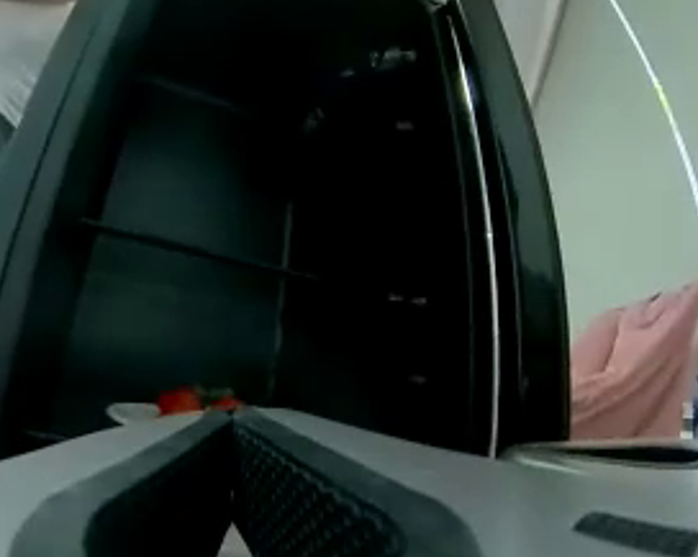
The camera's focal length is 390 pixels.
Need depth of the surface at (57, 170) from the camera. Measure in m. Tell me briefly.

0.152 meters, roughly.

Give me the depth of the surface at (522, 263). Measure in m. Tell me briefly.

The camera is 0.310 meters from the surface at (522, 263).

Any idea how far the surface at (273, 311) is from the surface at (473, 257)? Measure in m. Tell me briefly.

That's roughly 0.305 meters.

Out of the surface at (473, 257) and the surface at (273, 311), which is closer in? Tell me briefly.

the surface at (473, 257)

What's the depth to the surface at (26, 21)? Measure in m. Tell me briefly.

Somewhere near 0.331 meters.

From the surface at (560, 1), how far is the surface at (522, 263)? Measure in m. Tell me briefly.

2.416 meters

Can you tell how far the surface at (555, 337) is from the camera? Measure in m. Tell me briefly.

The depth is 0.300 meters.

